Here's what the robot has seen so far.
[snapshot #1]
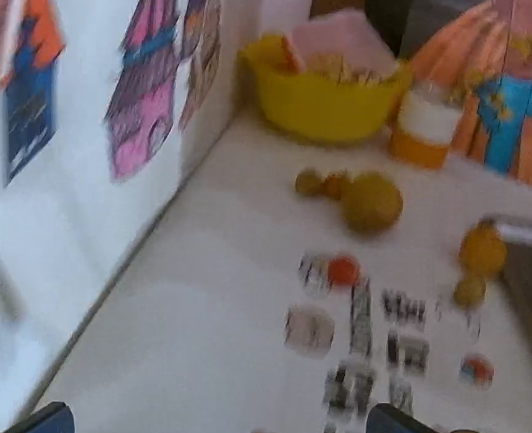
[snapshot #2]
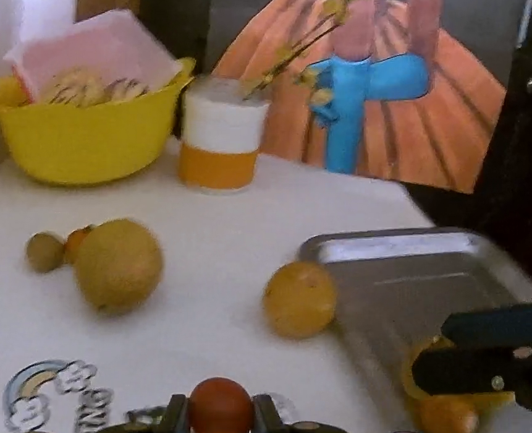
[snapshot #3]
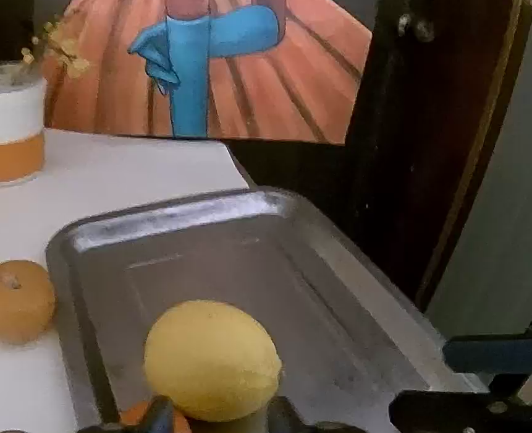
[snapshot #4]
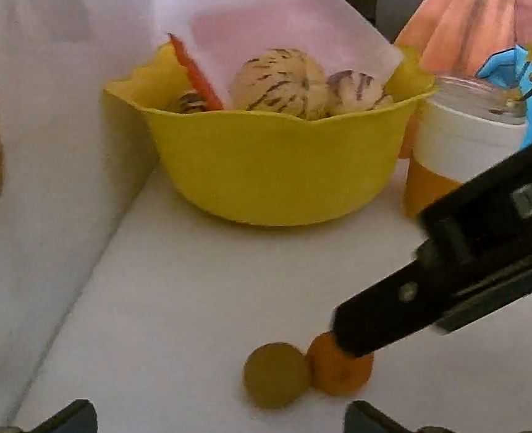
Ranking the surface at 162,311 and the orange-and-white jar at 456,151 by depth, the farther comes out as the orange-and-white jar at 456,151.
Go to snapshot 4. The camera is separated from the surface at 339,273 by 27 cm.
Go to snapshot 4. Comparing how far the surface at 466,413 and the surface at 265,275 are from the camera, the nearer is the surface at 466,413.
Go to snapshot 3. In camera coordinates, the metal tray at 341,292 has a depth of 30 cm.
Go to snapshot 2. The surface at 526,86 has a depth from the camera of 84 cm.
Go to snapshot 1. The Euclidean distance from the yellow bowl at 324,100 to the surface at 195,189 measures 19 cm.
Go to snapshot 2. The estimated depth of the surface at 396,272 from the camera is 37 cm.
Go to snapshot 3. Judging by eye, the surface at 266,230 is 36 cm from the camera.
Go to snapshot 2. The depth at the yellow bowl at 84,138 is 37 cm.
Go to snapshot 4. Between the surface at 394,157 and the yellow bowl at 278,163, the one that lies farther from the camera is the surface at 394,157.
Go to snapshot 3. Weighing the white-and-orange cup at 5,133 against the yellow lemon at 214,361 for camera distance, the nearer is the yellow lemon.
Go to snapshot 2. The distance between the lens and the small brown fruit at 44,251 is 29 cm.
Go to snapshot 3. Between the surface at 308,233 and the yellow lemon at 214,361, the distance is 18 cm.
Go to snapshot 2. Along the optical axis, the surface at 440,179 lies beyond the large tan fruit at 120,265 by 67 cm.
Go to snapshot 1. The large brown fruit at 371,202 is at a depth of 39 cm.
